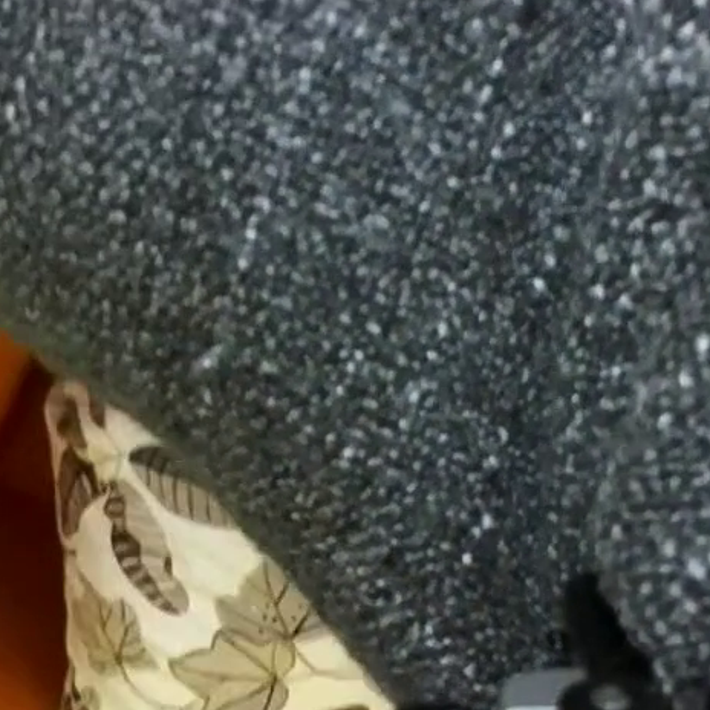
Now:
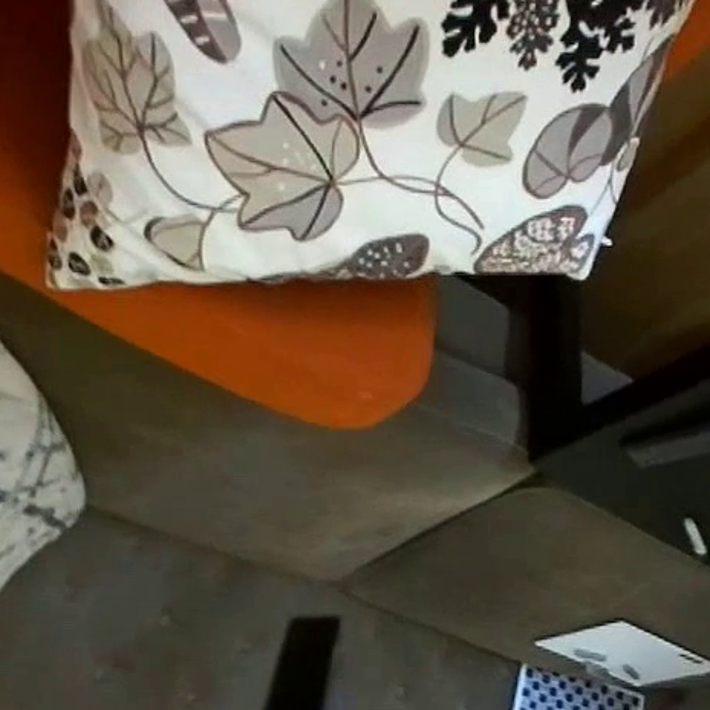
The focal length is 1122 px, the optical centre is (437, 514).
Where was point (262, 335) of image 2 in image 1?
out of view
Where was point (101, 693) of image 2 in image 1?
out of view
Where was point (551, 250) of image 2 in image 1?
hidden
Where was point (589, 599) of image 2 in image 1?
out of view
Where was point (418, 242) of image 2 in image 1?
[360, 709]
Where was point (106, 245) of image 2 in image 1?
out of view
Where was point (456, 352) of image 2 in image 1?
out of view
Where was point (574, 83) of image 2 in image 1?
hidden
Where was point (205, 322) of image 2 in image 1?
out of view
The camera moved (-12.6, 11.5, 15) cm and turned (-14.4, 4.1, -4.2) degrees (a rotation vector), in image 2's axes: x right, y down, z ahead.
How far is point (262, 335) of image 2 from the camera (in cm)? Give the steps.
Same point in image 1: out of view, so can't triangulate
Depth by eye ≈ 90.4 cm
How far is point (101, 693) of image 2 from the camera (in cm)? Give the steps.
Same point in image 1: out of view, so can't triangulate
Depth by eye ≈ 183.5 cm
